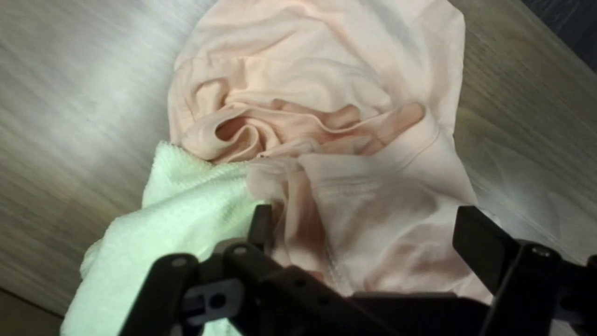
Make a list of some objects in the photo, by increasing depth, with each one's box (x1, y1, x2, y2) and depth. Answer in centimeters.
1. light green towel: [61, 143, 261, 336], 18.1 cm
2. pink cloth garment: [168, 0, 491, 301], 20.3 cm

